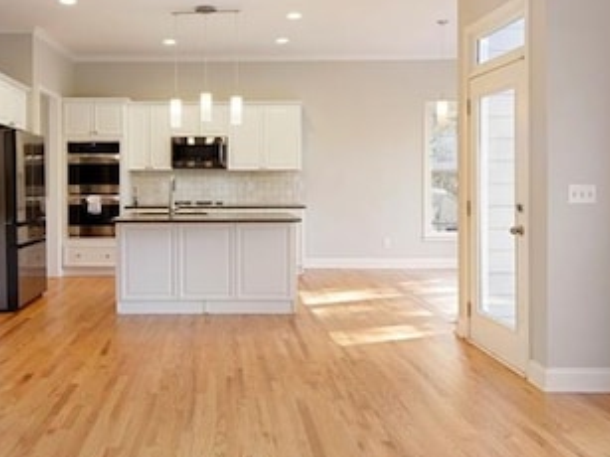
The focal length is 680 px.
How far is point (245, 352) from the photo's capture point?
4.88m

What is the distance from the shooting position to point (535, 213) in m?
4.24

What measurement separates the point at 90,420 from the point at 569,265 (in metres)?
2.78

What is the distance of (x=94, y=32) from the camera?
7.37 metres

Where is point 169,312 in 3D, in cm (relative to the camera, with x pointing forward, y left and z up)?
(621, 126, -78)

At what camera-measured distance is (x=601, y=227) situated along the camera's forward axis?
4144 mm

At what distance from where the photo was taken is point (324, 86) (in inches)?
369

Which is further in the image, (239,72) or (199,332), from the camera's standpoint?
(239,72)

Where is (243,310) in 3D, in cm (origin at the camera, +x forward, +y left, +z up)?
(629, 58, -75)

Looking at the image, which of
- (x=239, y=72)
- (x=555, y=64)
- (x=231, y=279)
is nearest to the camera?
(x=555, y=64)

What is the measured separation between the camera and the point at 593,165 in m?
4.12

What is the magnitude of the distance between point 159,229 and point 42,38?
3021mm

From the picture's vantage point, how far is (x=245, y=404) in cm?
376

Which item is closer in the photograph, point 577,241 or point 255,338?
point 577,241

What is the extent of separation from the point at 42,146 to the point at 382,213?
15.4 feet

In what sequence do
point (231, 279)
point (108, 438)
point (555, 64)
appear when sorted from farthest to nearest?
point (231, 279) → point (555, 64) → point (108, 438)

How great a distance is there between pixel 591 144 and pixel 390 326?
2374 mm

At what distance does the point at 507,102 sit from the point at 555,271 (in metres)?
1.19

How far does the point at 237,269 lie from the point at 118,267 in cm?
111

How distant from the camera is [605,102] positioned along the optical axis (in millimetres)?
4091

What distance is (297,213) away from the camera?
30.4 ft

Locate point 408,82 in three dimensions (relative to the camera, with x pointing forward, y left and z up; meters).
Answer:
(9.52, -1.39, 2.03)
